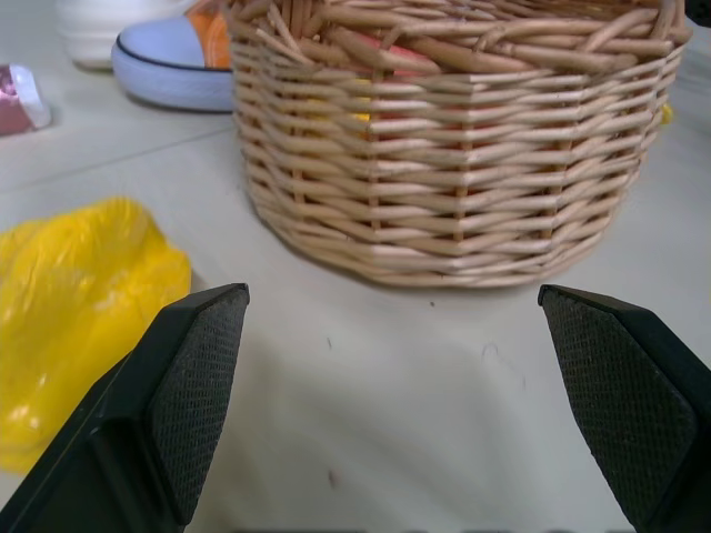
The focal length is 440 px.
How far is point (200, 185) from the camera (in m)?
0.23
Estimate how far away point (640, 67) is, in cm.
13.8
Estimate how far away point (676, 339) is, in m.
0.07
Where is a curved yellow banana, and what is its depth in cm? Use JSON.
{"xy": [87, 274], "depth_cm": 12.0}
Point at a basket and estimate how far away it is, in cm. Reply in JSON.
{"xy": [436, 143], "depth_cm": 14.0}
